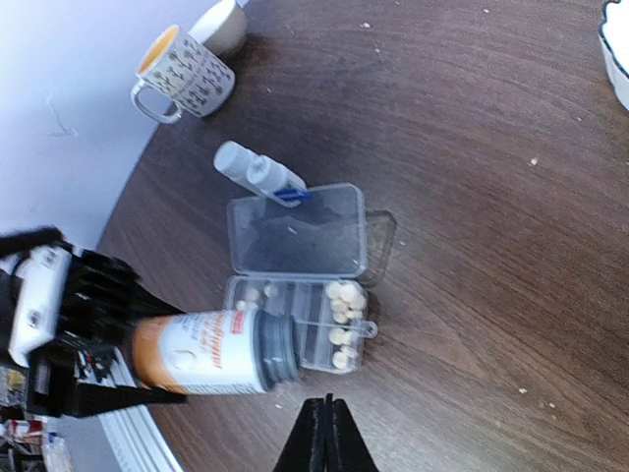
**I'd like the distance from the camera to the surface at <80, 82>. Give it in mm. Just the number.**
456

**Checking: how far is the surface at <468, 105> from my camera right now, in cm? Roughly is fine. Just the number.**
24

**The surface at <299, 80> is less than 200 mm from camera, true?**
no

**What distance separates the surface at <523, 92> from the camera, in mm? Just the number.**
212

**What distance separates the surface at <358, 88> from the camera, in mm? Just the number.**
305

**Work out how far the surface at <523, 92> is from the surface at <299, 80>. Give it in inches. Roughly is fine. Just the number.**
10

